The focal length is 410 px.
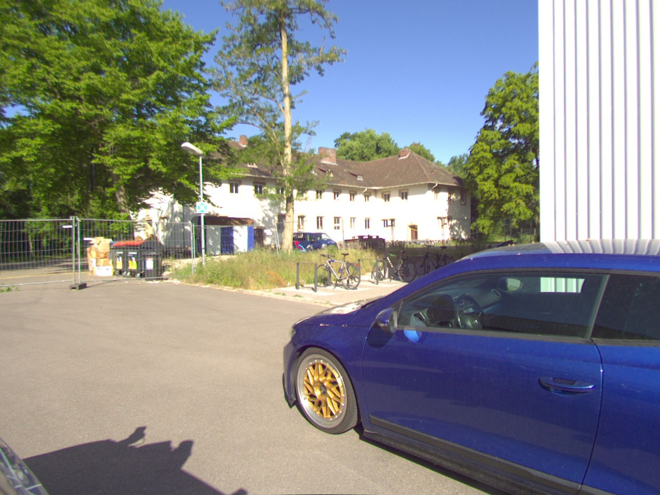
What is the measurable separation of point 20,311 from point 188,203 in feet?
34.0

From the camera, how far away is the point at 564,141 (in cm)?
615

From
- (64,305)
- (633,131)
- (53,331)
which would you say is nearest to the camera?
(633,131)

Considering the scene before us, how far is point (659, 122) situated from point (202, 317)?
7950 mm

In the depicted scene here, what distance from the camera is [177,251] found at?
35.5 m

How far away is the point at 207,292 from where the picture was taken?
12.7 m

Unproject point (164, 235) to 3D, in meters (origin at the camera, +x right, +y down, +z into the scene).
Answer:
(-15.05, -1.05, 37.25)

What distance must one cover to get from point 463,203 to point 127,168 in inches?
1792

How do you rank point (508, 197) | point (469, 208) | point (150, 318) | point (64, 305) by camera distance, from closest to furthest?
point (150, 318)
point (64, 305)
point (508, 197)
point (469, 208)

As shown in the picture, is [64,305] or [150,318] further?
[64,305]

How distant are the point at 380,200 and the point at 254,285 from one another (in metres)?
42.8

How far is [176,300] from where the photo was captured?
10.7 metres

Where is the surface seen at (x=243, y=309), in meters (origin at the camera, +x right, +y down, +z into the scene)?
(-1.92, 1.34, 9.09)

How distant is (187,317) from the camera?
8.14 m

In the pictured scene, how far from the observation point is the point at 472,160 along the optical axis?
4398 cm

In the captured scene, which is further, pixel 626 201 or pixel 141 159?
pixel 141 159

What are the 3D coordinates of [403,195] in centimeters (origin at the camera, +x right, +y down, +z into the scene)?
(905, -617, 5055)

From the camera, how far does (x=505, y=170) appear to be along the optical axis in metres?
41.6

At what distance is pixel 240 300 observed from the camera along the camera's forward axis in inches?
432

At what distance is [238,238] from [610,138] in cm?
2358

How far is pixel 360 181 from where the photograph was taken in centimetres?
5327

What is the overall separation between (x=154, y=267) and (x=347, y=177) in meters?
40.9

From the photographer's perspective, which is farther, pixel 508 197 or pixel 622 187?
pixel 508 197
